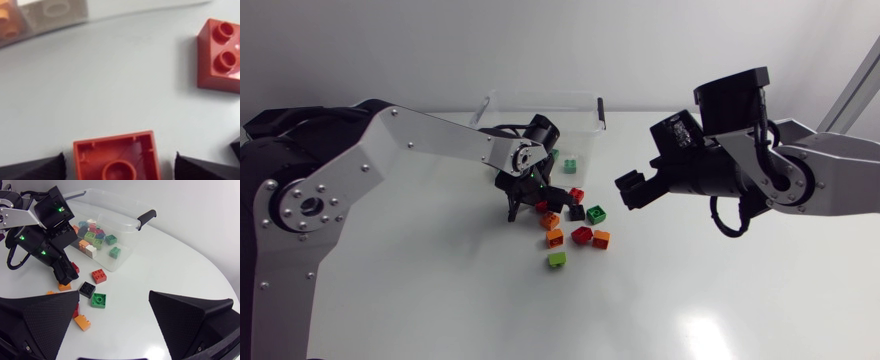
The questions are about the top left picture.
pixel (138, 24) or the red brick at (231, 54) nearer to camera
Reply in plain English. Of pixel (138, 24) and the red brick at (231, 54), nearest the camera position is the red brick at (231, 54).
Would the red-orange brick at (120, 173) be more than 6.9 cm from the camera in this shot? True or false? True.
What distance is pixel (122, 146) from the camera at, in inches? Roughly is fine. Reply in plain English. Pixel (122, 146) is at a depth of 4 in.
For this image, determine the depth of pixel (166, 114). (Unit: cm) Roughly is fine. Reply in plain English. Pixel (166, 114) sits 12 cm from the camera.
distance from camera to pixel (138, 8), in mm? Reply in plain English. Pixel (138, 8) appears at a camera distance of 135 mm.
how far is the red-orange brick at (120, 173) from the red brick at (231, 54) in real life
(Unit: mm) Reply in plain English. The direct distance between the red brick at (231, 54) and the red-orange brick at (120, 173) works out to 73 mm.
